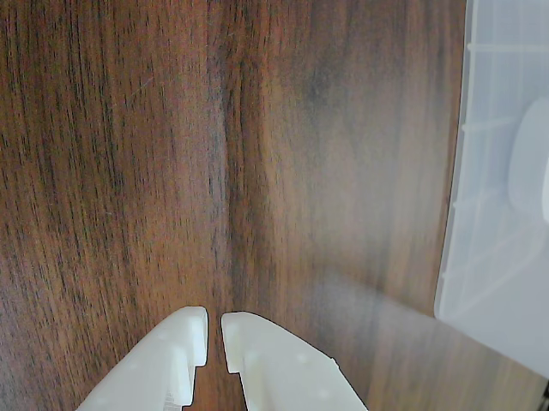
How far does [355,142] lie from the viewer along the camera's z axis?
6.87 inches

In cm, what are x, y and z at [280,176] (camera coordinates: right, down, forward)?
(0.9, -2.1, 15.8)

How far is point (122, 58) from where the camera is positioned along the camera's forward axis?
112 millimetres

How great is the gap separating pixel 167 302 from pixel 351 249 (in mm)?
157

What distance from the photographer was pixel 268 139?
0.489 ft

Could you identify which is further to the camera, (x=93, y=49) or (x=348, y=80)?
(x=348, y=80)

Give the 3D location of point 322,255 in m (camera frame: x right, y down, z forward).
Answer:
(0.047, 0.044, 0.186)

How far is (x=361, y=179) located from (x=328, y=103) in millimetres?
68

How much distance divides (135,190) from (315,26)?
0.16 metres

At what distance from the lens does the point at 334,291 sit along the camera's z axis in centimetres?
19.9

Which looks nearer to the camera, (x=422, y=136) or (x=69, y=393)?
(x=69, y=393)

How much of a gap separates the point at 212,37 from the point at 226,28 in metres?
0.01

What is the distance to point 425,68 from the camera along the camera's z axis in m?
0.19

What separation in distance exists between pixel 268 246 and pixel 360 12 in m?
0.19

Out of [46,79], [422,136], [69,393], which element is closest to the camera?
[46,79]

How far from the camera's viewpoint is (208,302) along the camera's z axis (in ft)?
0.53

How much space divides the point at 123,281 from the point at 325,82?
7.69 inches

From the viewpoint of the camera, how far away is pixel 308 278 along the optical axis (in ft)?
0.61

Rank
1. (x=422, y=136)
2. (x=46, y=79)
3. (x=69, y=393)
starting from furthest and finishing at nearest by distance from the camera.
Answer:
1. (x=422, y=136)
2. (x=69, y=393)
3. (x=46, y=79)

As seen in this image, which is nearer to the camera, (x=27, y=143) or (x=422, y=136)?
(x=27, y=143)

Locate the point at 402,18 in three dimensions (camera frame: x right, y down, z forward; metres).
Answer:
(0.109, -0.152, 0.168)

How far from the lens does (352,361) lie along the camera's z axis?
23.0 centimetres

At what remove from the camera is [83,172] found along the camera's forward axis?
0.381 feet
